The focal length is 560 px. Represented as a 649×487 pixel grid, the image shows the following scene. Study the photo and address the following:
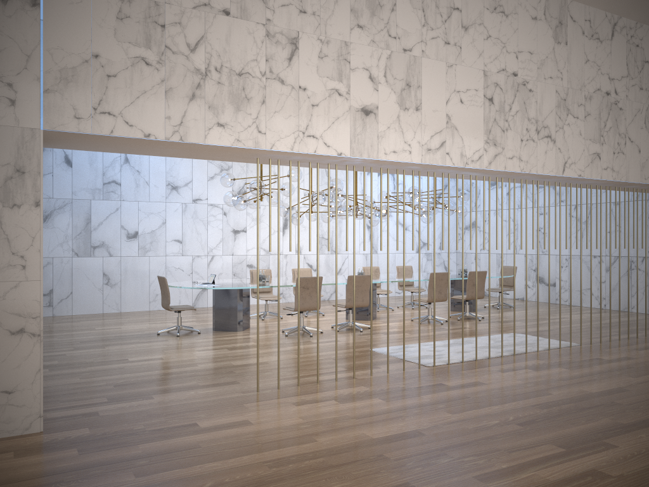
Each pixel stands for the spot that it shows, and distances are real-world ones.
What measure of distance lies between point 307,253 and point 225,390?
9087 millimetres

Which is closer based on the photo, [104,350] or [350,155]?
[350,155]

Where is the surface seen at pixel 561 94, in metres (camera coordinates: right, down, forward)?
(3.32, -2.09, 7.86)

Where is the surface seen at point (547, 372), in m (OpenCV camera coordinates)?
(2.68, 1.55, 6.77)

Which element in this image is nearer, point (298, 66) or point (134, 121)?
point (134, 121)

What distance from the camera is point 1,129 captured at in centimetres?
450

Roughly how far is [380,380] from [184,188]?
845 centimetres

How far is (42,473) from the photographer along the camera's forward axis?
381cm

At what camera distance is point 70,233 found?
475 inches

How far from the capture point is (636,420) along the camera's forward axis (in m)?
4.94

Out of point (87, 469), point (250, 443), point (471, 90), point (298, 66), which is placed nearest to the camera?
point (87, 469)

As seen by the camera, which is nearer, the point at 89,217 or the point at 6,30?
the point at 6,30

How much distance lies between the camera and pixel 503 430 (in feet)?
15.4

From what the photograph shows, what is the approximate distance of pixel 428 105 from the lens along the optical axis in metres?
6.68

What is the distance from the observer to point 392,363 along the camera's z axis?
726 centimetres

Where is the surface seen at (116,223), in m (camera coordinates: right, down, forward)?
(-4.63, -0.45, 12.54)

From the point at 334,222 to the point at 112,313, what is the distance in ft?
20.1

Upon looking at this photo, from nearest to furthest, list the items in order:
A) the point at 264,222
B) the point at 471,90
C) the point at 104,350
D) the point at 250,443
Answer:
the point at 250,443 < the point at 471,90 < the point at 104,350 < the point at 264,222

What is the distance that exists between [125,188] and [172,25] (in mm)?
8104

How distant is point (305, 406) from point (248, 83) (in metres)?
3.19

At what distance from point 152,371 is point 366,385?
2.63m

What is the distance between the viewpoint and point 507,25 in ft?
24.1

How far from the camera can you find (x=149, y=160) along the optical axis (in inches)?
508
